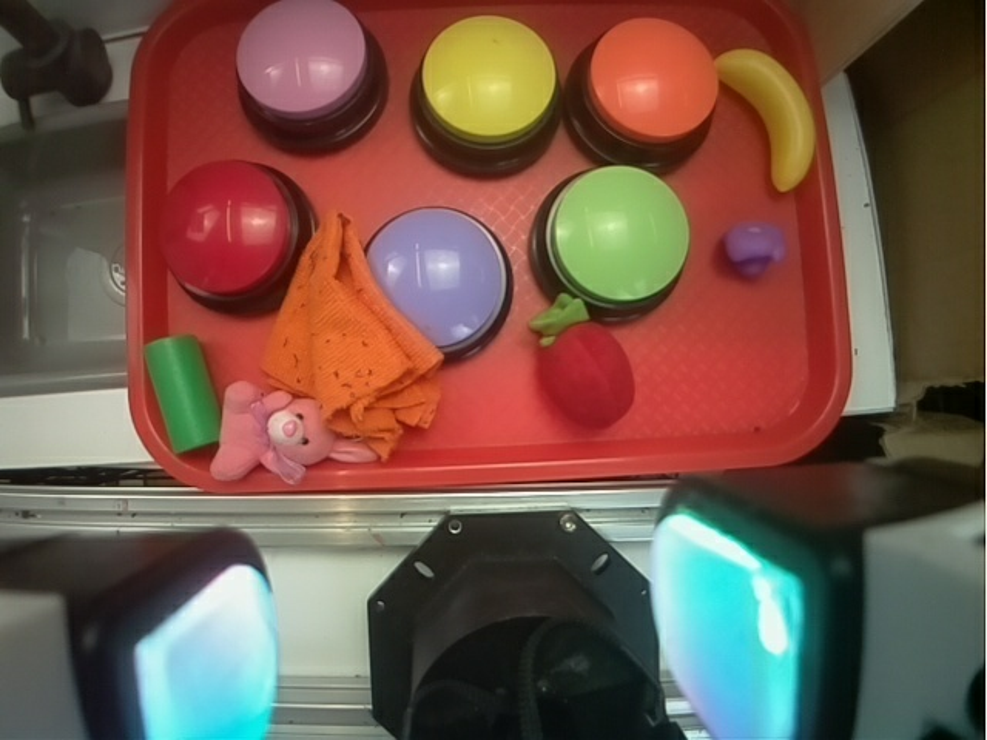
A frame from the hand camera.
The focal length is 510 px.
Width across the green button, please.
7.6 centimeters wide.
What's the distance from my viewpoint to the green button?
Approximately 25.7 centimeters.
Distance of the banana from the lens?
The camera is 27.3 centimeters from the banana.
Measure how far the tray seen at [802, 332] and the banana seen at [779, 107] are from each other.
Estimated: 13.0 centimeters.
